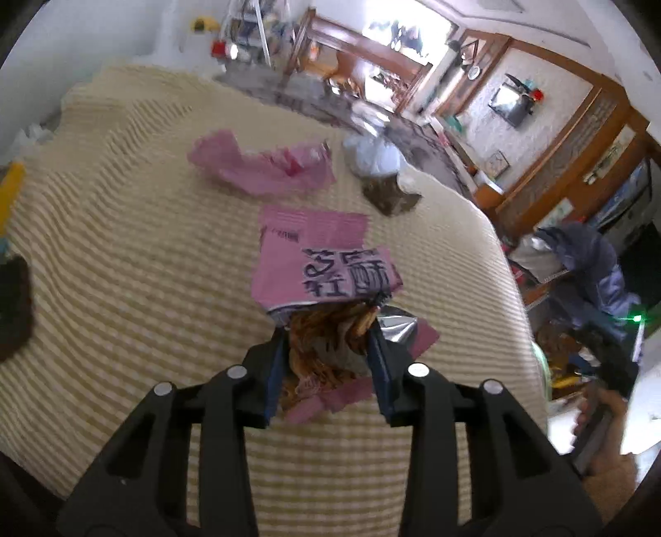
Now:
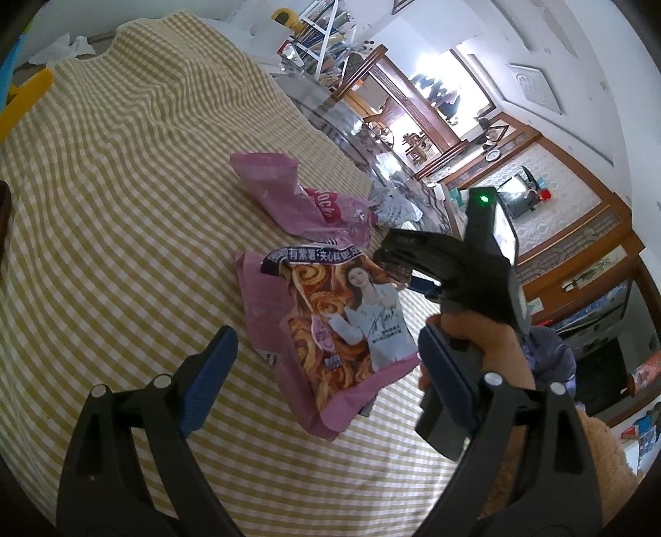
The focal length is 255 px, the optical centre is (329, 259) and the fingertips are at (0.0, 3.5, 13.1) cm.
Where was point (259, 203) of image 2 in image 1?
[224, 182]
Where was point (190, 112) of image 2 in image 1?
[145, 137]
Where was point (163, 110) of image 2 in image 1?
[121, 146]
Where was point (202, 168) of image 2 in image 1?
[168, 176]
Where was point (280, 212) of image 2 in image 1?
[244, 182]
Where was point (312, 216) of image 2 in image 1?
[274, 175]
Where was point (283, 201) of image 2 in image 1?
[243, 172]
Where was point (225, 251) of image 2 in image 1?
[200, 232]
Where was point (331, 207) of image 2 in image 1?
[287, 160]
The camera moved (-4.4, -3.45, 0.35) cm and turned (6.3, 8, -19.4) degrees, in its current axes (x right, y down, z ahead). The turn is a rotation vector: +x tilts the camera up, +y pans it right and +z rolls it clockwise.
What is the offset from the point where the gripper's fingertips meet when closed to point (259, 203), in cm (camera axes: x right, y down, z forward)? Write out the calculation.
Same point in image 1: (224, 182)
Lens distortion: too large to triangulate
Depth by eye ≈ 21.7 cm
Right of the camera ≈ -6.2 cm
Down from the camera ≈ -5.0 cm
From the fingertips = (right, down, depth) − fingertips = (-6.2, -5.0, 21.7) − (0.0, 3.5, 13.1) = (-6.2, -8.5, 8.6) cm
Would closing now pinch that exact spot? no
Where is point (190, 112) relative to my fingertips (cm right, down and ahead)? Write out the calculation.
Same point in image 1: (145, 137)
Lens distortion: too large to triangulate
Depth by eye ≈ 20.2 cm
Right of the camera ≈ -14.3 cm
Down from the camera ≈ -15.3 cm
From the fingertips = (right, down, depth) − fingertips = (-14.3, -15.3, 20.2) − (0.0, 3.5, 13.1) = (-14.3, -18.8, 7.1) cm
Would closing now pinch that exact spot? no
